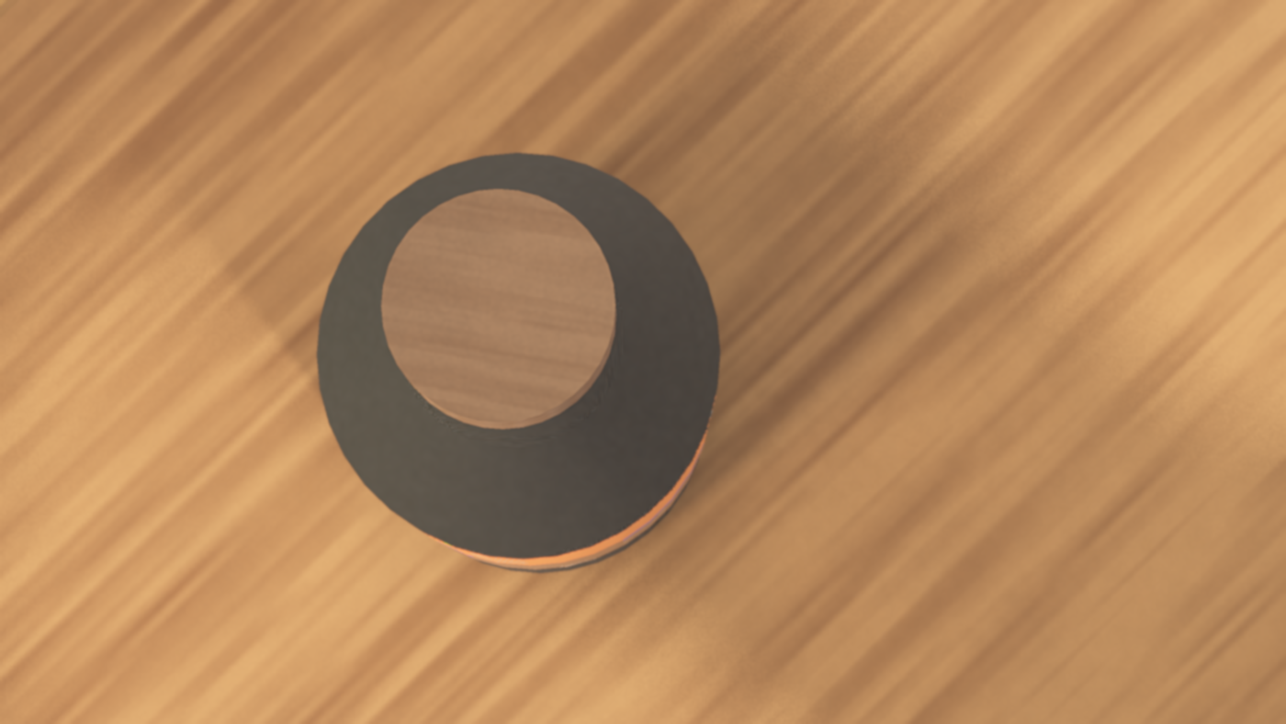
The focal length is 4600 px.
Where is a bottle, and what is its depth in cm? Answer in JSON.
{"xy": [521, 360], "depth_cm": 59.0}
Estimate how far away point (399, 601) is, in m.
0.818
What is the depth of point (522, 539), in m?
0.675
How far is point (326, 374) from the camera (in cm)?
67.8
